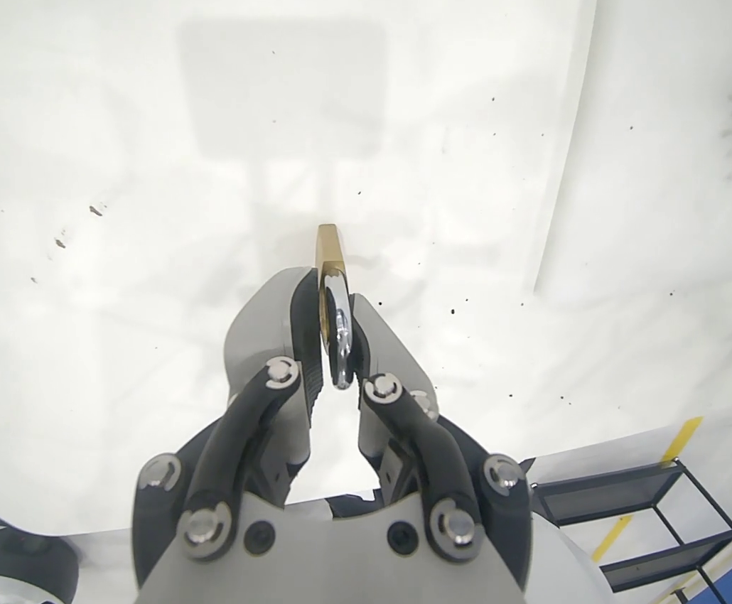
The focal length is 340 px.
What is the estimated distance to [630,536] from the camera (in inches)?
91.84

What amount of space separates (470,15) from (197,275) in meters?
0.142

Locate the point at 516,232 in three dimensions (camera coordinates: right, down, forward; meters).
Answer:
(0.069, -0.032, 0.160)

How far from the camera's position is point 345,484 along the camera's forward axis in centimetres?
26.6

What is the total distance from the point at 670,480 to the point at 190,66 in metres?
2.578

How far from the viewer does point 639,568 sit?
4.765 ft

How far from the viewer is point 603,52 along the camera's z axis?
12.1cm

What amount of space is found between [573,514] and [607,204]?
7.482 ft

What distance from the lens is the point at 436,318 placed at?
0.182m

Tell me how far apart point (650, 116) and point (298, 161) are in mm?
141

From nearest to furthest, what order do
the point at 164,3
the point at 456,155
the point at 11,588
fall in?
the point at 164,3 → the point at 456,155 → the point at 11,588

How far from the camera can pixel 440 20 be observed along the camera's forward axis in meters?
0.110

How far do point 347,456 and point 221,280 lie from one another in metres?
0.163

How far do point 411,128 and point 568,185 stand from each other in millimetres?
75

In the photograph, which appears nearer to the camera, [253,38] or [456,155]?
[253,38]

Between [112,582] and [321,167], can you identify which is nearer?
[321,167]

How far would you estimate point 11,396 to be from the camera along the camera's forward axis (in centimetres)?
16.8

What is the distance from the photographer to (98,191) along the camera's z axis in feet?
0.394

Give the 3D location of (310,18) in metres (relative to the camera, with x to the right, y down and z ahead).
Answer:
(-0.017, -0.090, 0.104)

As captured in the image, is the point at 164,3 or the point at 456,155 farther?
the point at 456,155

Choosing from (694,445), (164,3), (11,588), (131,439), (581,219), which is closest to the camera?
(164,3)

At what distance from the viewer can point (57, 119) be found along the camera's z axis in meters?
0.105

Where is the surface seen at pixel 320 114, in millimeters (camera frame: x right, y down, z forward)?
(-16, -67, 120)
